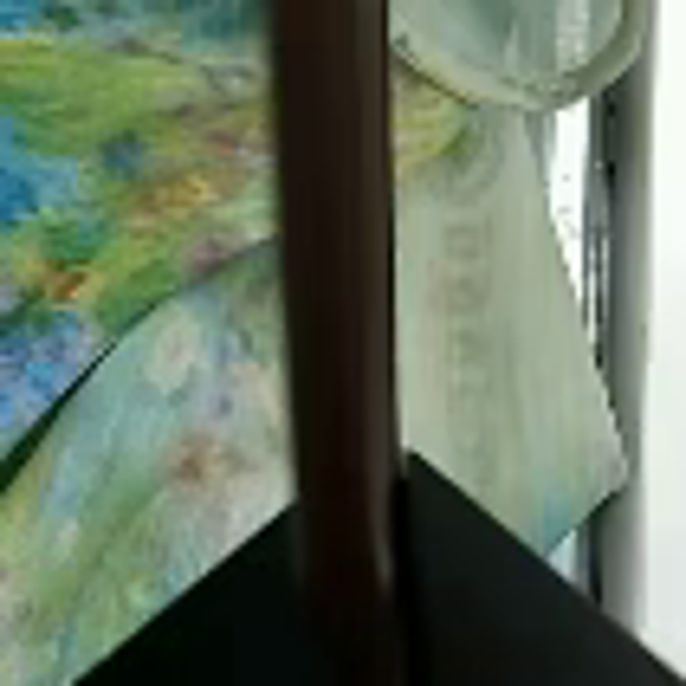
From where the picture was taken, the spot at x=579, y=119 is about 33.0 cm away.
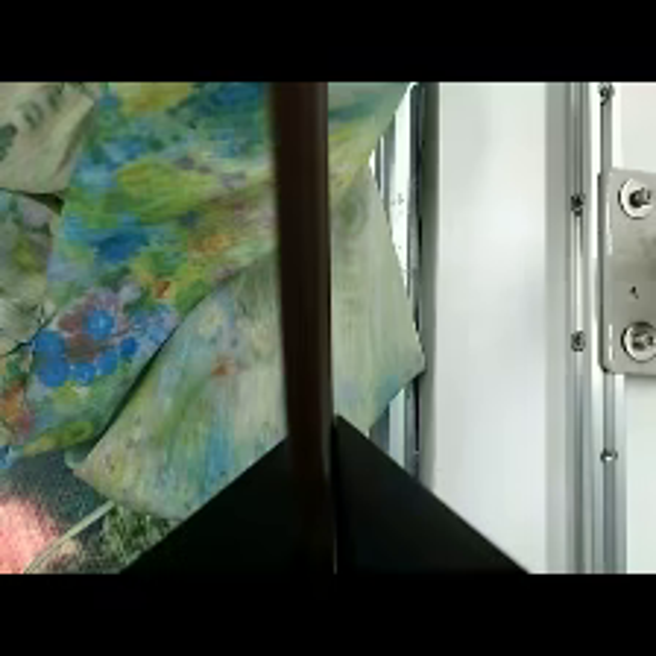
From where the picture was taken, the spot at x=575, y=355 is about 35.2 cm away.
